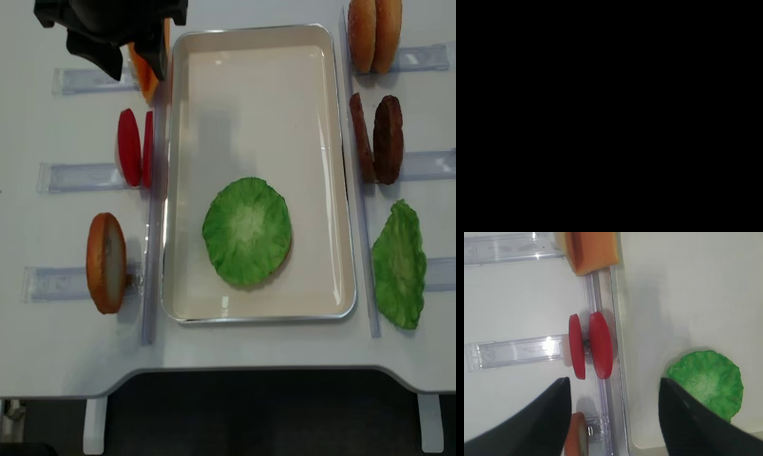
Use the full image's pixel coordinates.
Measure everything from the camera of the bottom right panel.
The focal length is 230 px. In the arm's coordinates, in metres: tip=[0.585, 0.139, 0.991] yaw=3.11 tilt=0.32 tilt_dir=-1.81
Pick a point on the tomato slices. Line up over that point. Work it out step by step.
Tomato slices: at (592, 346)
Spot straight below the gripper: (606, 352)
Offset right in the image ~ -0.015 m
Offset up in the image ~ 0.002 m
Image right, in the arm's axes = (cos(yaw), sin(yaw)) = (cos(3.11), sin(3.11)) = (-1.000, 0.032)
Image up, in the arm's axes = (-sin(yaw), cos(yaw)) = (-0.032, -1.000)
Move = offset right * image right + offset up * image up = -0.015 * (-1.000, 0.032) + 0.002 * (-0.032, -1.000) = (0.015, -0.002) m
Target = tip + move = (0.585, 0.139) + (0.015, -0.002) = (0.600, 0.137) m
Length of the move = sqrt(0.015**2 + (-0.002)**2) = 0.015 m
Lined up before the move (within 0.02 m)? 0.015 < 0.02, so yes
